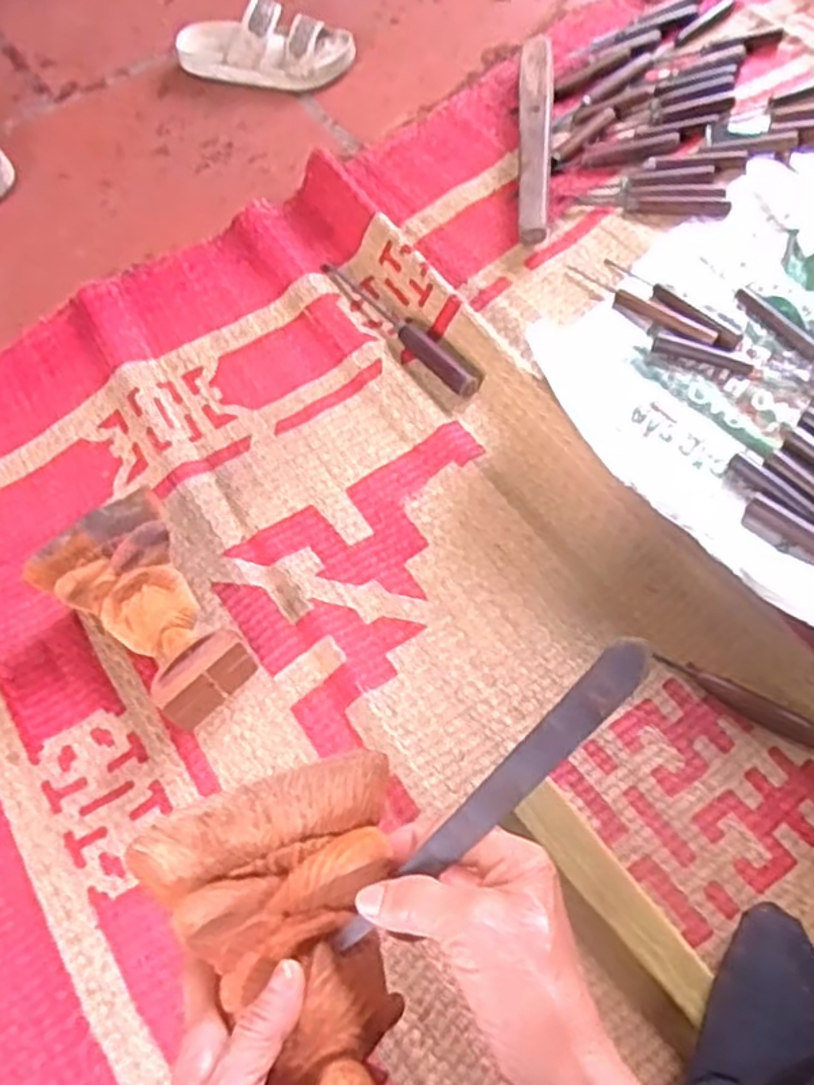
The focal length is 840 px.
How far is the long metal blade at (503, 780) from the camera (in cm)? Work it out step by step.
Edges: (640, 641), (347, 949)
True span ≈ 19.6 cm
Span in pixels = sqrt((640 - 347)^2 + (949 - 641)^2) = 425 px
Depth = focal length * true span / span in pixels = 840 * 19.6 / 425 = 38.7 cm
